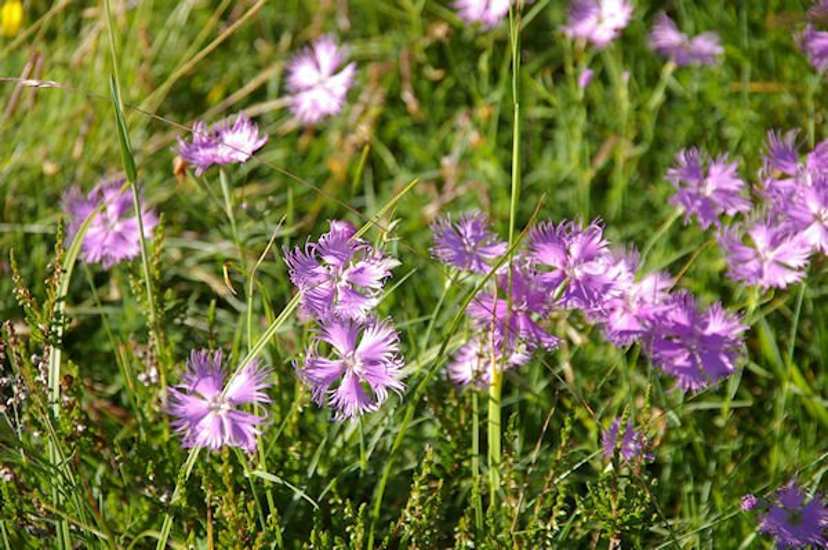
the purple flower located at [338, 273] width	3.3 cm
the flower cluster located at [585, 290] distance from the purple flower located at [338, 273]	8.4 cm
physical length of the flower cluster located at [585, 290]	11.3 cm
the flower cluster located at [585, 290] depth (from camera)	37.9 cm
